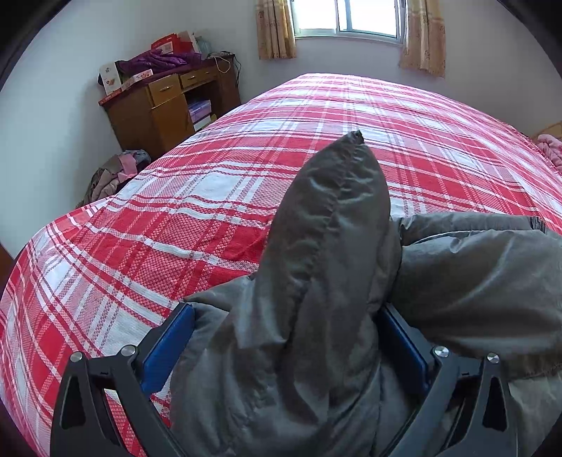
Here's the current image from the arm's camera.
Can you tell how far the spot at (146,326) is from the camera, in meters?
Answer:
0.118 m.
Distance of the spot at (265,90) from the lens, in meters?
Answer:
1.697 m.
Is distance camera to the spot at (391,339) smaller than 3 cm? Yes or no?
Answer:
No.
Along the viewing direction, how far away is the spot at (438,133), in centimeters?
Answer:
29.1 cm.
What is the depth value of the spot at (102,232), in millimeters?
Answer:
191 mm.
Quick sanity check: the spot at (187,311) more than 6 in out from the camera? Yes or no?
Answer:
No.
